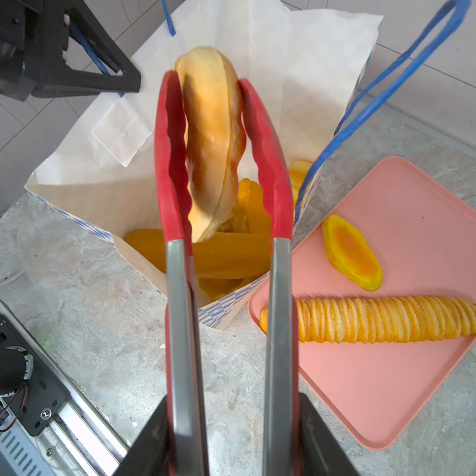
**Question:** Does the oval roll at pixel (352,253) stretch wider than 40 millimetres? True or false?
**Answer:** True.

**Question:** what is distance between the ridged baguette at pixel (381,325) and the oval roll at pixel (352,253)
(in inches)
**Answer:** 4.1 inches.

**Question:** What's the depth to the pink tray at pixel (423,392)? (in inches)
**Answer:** 14.9 inches.

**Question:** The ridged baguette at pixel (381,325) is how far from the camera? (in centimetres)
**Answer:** 38.0 centimetres.

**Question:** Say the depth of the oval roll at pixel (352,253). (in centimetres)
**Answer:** 40.3 centimetres.

